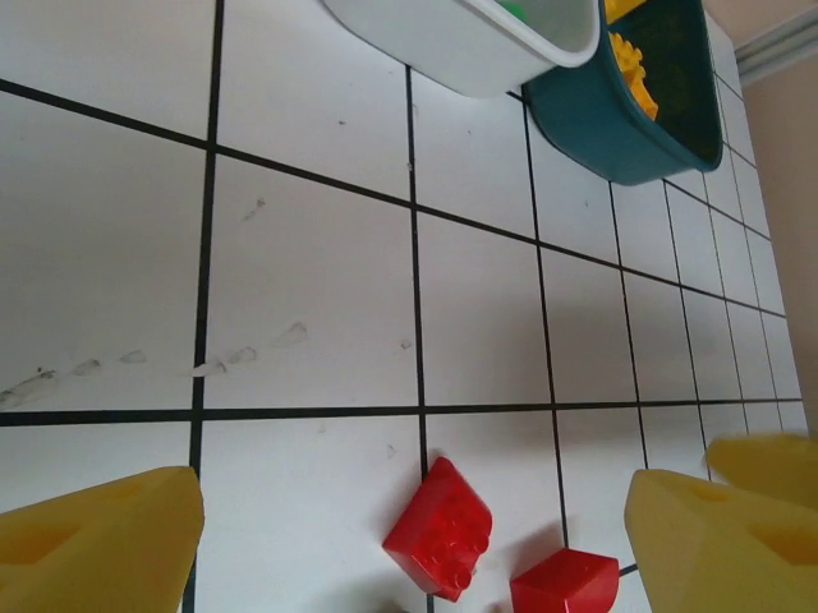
The red brick @ (441,529) width (millimeters)? Number only. 36
From the camera's point of view, which is nearer: the red brick @ (441,529) or the white bin @ (473,38)? red brick
